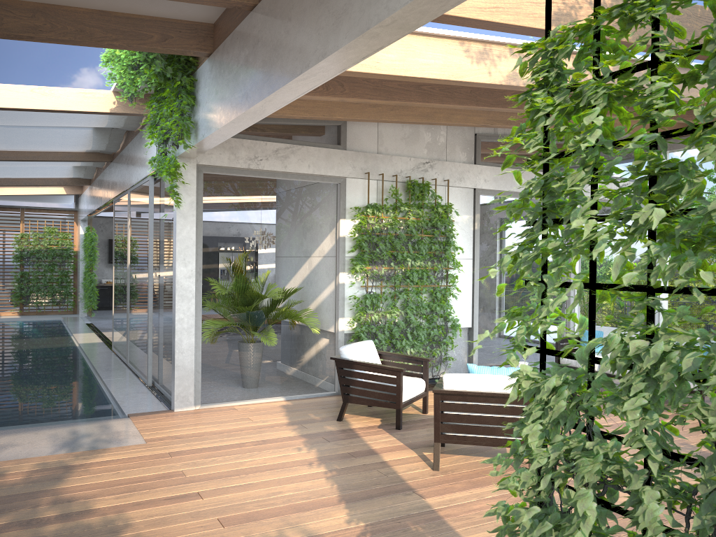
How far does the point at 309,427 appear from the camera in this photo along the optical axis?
19.8 feet

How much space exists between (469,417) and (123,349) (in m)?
7.01

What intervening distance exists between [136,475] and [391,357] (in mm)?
3048

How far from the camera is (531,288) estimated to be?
2150 mm

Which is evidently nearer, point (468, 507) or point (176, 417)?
point (468, 507)

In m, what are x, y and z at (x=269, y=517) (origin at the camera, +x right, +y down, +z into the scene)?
(-0.56, 1.57, 3.90)

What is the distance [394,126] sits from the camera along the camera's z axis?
7890 mm

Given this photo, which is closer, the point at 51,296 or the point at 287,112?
the point at 287,112

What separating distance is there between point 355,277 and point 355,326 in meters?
0.67

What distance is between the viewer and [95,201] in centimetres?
1392

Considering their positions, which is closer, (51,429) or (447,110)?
(51,429)

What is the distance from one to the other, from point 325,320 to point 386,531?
3.93 metres

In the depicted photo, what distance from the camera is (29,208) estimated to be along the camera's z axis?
17803 mm

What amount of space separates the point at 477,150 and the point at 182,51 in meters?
4.50

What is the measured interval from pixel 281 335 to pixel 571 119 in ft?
18.4

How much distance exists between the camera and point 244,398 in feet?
23.0

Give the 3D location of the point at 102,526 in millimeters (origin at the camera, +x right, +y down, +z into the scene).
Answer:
(-1544, 1556, 3746)

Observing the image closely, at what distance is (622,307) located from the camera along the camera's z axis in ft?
32.9

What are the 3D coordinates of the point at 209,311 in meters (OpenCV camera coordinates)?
(-1.63, 0.47, 6.81)

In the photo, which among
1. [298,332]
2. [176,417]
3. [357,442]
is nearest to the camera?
[357,442]

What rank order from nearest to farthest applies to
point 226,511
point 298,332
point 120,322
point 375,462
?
1. point 226,511
2. point 375,462
3. point 298,332
4. point 120,322

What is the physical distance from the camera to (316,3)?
345 centimetres

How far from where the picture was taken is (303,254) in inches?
289
